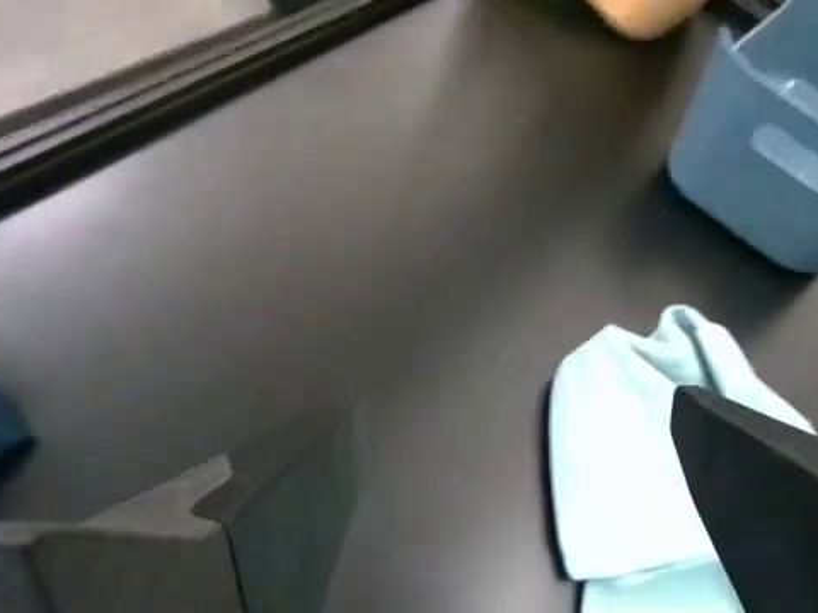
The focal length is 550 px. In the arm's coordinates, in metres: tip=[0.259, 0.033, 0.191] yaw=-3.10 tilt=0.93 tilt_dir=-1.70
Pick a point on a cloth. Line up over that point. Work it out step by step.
Cloth: pixel (634, 544)
Spot straight below the gripper: (408, 556)
Gap right in the image ≈ 0.110 m
Gap up in the image ≈ 0.004 m
Image right, in the arm's axes = (cos(yaw), sin(yaw)) = (cos(-3.10), sin(-3.10)) = (-0.999, -0.042)
Image up, in the arm's axes = (-sin(yaw), cos(yaw)) = (0.042, -0.999)
Move = gap right × image right + gap up × image up = 0.110 × (-0.999, -0.042) + 0.004 × (0.042, -0.999) = (-0.110, -0.009) m
New position = tip + move = (0.259, 0.033) + (-0.110, -0.009) = (0.149, 0.024) m
Length of the move = √((-0.110)² + (-0.009)²) = 0.110 m
Already lined up (within 0.02 m)? 0.110 ≥ 0.02, so no
